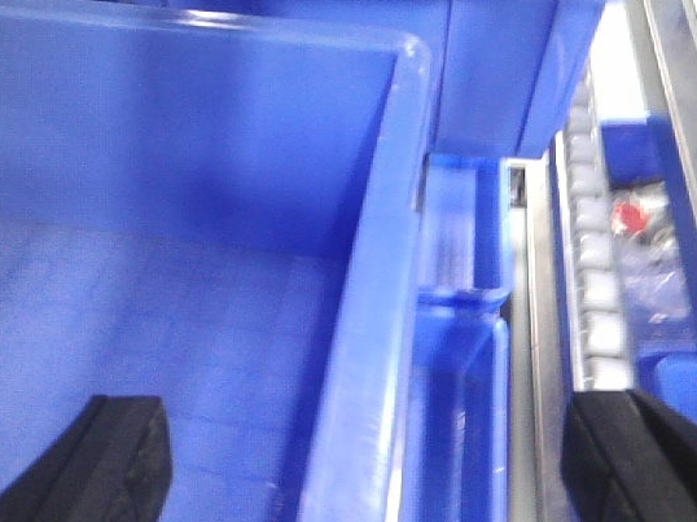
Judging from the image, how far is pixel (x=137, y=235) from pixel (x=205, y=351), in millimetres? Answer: 108 millimetres.
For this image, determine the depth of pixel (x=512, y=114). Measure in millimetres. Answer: 489 millimetres.
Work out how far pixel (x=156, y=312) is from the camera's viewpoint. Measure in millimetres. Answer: 411 millimetres.
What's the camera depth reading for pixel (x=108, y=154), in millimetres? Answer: 398 millimetres.
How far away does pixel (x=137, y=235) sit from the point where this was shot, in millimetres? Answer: 447 millimetres.
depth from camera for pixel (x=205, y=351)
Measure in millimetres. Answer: 394 millimetres.
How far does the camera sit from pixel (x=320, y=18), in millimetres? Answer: 421 millimetres.
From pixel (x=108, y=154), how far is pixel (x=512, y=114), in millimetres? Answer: 292 millimetres.
